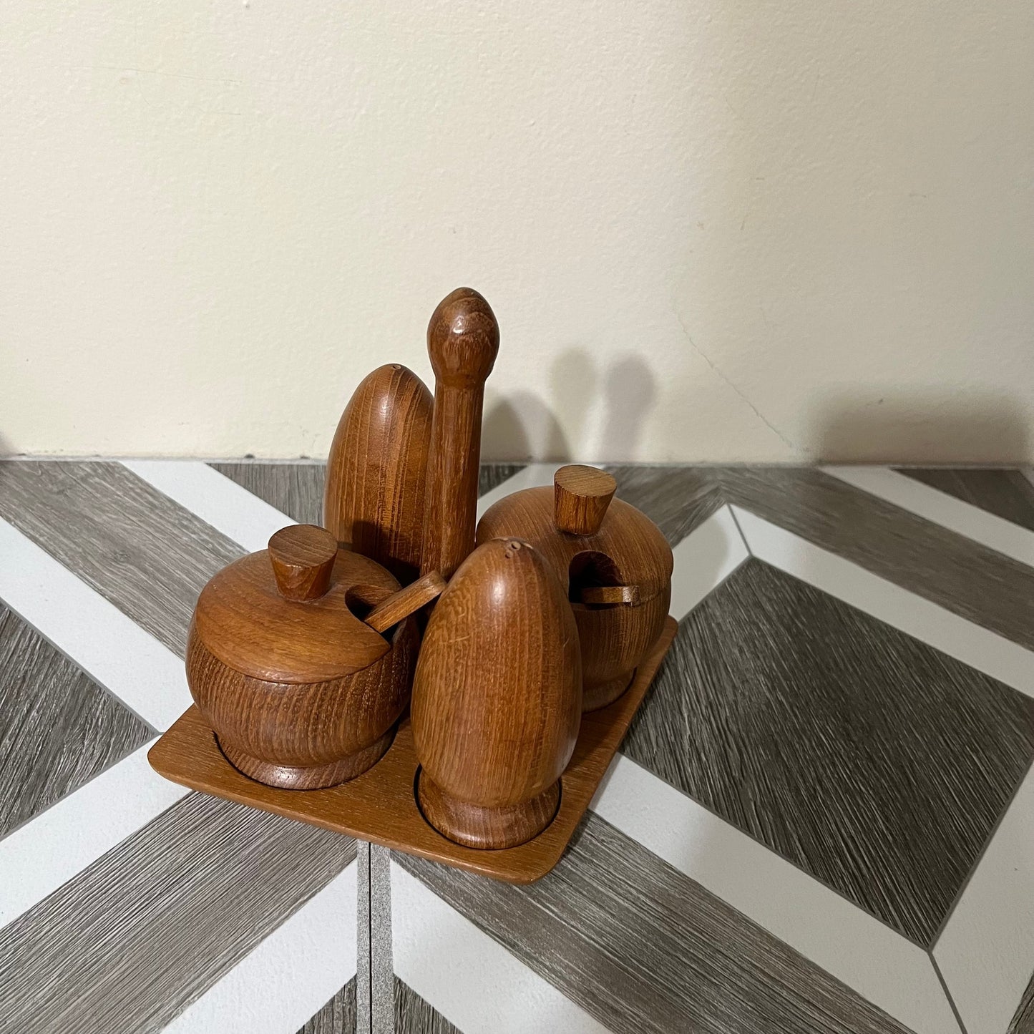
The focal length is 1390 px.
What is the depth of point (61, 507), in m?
0.672
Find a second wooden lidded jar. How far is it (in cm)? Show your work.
Pixel: (303, 659)
Endpoints: (283, 785), (325, 531)
Size in pixels = sqrt((325 - 283)^2 + (785 - 531)^2) = 257 px
True size ≈ 8.7 cm
Distance from the camera = focal length * true size / size in pixels = 1390 * 8.7 / 257 = 47.1 cm
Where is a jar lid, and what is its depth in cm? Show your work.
Pixel: (295, 609)
Endpoints: (193, 624), (398, 587)
Size in pixels = sqrt((398 - 193)^2 + (624 - 587)^2) = 208 px
True size ≈ 7.0 cm
Distance from the camera = focal length * true size / size in pixels = 1390 * 7.0 / 208 = 46.8 cm
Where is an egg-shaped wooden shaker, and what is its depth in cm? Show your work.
Pixel: (496, 698)
Endpoints: (484, 847), (511, 539)
Size in pixels = sqrt((511 - 484)^2 + (847 - 539)^2) = 309 px
True size ≈ 10.0 cm
Distance from the camera = focal length * true size / size in pixels = 1390 * 10.0 / 309 = 45.0 cm
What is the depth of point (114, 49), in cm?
58.5
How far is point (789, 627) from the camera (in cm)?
63.3
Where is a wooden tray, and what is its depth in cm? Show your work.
Pixel: (396, 783)
Endpoints: (156, 771), (603, 775)
Size in pixels = sqrt((603 - 156)^2 + (775 - 771)^2) = 447 px
True size ≈ 16.2 cm
Distance from the camera = focal length * true size / size in pixels = 1390 * 16.2 / 447 = 50.4 cm
